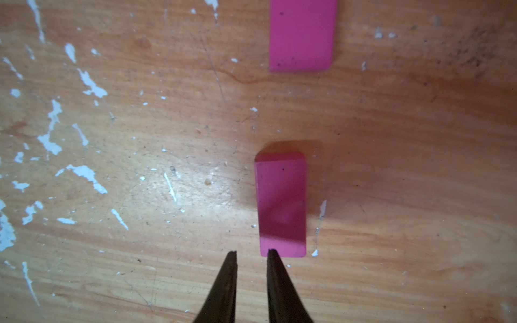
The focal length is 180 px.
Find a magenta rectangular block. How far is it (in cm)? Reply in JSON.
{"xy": [302, 23], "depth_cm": 7.9}
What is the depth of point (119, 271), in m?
0.151
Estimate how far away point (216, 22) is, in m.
0.096
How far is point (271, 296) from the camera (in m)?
0.084
